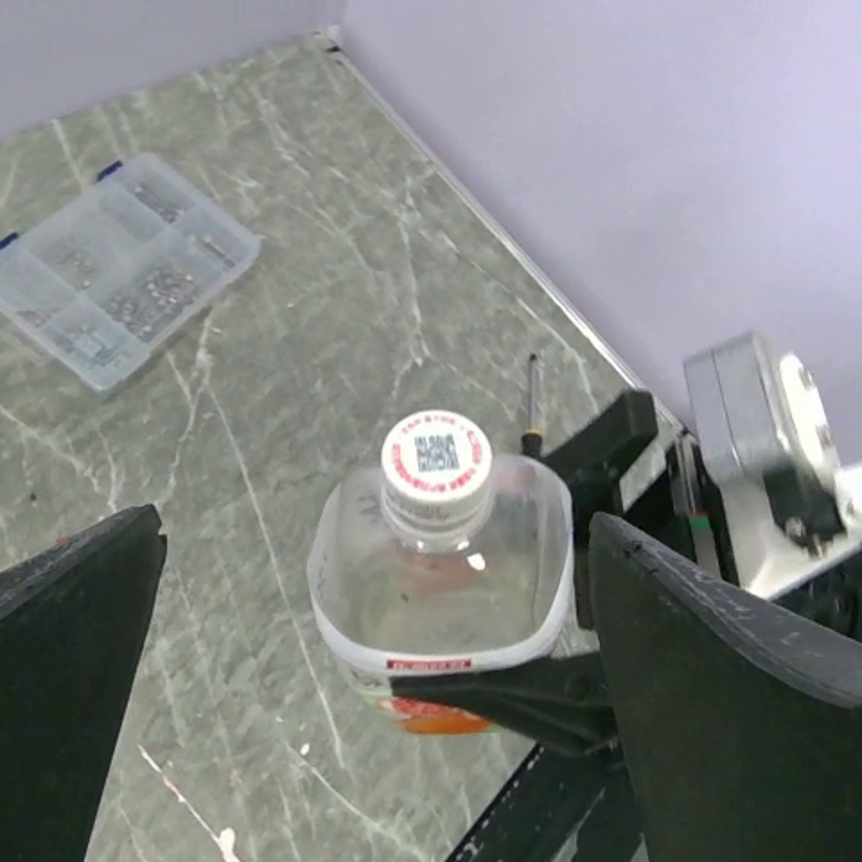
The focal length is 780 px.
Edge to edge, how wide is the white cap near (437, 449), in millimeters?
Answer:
28 millimeters
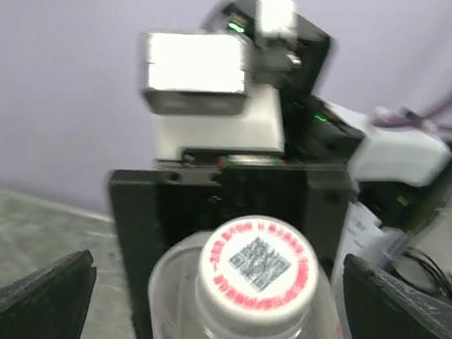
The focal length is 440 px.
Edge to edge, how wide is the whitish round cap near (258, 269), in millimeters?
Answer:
28 millimeters
